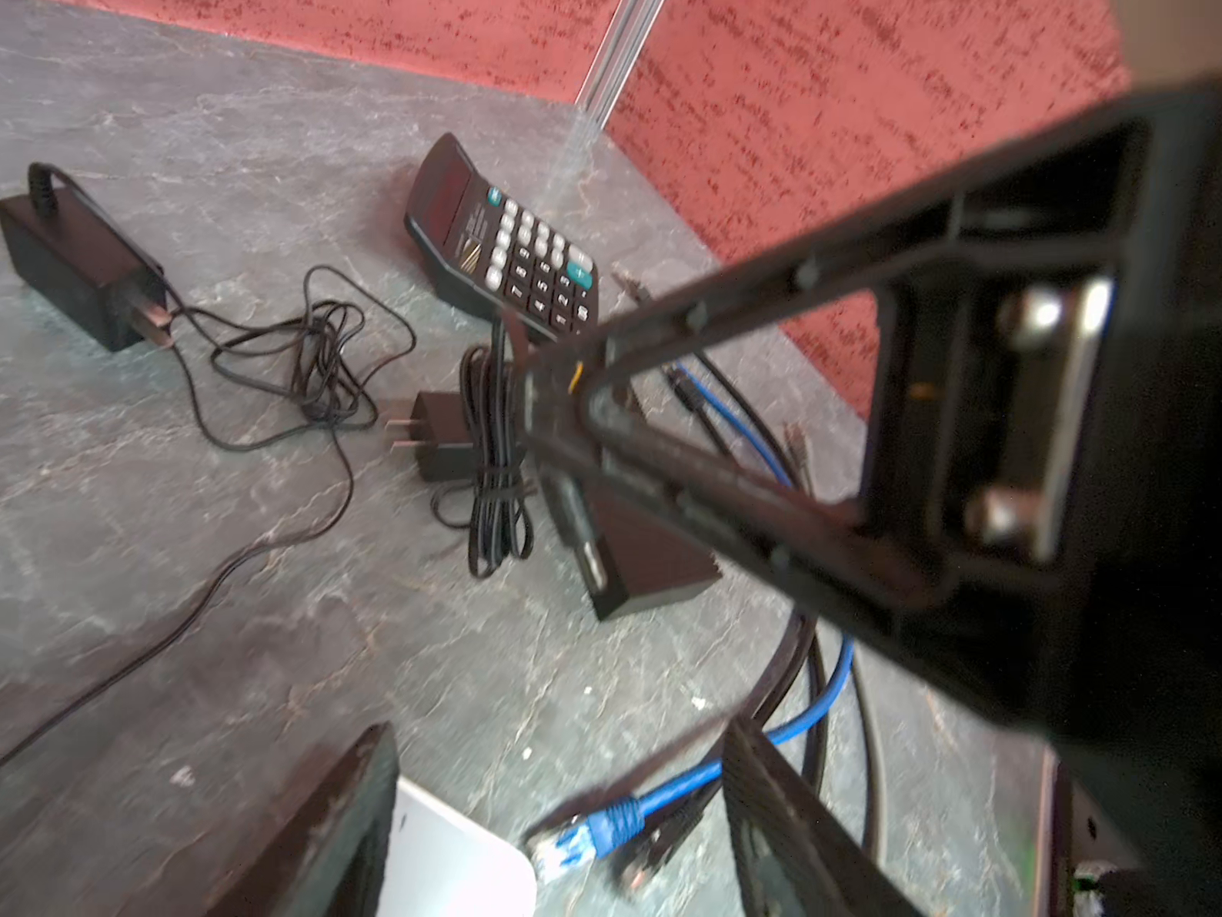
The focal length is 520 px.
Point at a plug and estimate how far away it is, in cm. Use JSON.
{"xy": [75, 260], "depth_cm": 19.4}
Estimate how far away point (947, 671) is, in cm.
6.3
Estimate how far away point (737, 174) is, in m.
0.603
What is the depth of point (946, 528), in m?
0.065
